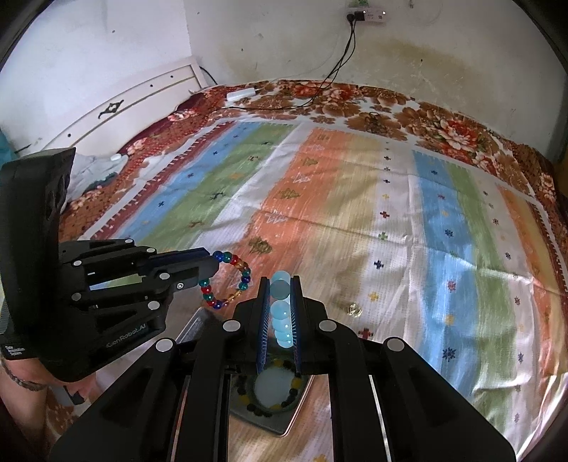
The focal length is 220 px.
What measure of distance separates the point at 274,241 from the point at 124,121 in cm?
94.9

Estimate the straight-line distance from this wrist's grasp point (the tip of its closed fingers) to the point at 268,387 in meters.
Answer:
0.167

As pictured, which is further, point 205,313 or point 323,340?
point 205,313

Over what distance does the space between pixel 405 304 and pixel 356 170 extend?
0.330m

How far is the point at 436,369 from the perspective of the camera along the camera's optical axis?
0.193m

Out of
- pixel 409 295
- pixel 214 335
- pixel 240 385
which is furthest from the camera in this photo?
pixel 409 295

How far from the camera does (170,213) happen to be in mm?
424

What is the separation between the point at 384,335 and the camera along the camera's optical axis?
23.9 cm

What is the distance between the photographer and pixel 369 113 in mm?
706

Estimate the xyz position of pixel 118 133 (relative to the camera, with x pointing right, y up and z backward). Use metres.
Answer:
(-0.735, 0.445, -0.692)

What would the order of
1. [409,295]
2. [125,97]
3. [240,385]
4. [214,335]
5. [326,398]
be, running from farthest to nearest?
[125,97] > [409,295] > [240,385] > [326,398] > [214,335]

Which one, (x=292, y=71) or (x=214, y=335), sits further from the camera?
(x=292, y=71)

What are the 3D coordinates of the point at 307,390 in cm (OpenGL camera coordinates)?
(2.8, -17.9, -20.0)

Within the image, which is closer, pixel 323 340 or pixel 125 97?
pixel 323 340

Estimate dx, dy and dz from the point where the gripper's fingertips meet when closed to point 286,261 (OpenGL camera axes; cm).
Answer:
(0.4, -0.8, -20.5)

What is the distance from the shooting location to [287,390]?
0.205 metres

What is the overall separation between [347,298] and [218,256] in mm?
198

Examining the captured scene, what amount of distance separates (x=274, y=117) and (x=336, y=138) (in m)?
0.278

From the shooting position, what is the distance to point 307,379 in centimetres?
20.8

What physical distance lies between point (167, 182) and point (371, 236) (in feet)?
1.641

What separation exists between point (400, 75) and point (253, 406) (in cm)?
113.7

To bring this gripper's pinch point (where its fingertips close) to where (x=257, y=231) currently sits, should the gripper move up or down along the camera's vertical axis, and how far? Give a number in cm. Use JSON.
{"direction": "up", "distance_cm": 3.8}

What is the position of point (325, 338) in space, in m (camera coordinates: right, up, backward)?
(0.015, -0.038, -0.071)

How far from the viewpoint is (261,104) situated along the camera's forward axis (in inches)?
32.32

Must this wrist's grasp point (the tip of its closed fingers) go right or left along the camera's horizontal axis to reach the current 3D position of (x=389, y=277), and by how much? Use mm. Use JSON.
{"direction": "right", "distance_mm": 161}

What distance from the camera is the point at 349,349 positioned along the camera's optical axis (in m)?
0.063

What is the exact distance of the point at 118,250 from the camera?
0.136 m
